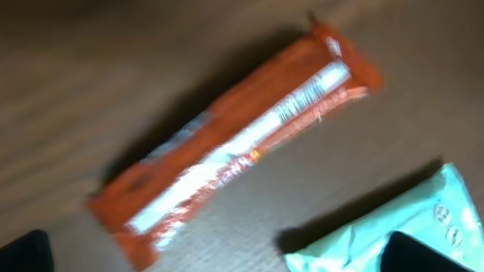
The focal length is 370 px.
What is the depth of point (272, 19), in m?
0.22
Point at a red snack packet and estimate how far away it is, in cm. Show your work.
Pixel: (317, 75)
Edge pixels: (113, 236), (353, 49)
Span in the image = sqrt((353 - 113)**2 + (236 - 49)**2) = 304 px
Physical span ~ 16.8 cm
Distance from the camera = focal length * physical span / span in the image = 370 * 16.8 / 304 = 20.4 cm
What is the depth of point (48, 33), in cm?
19.1
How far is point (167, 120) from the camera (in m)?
0.21
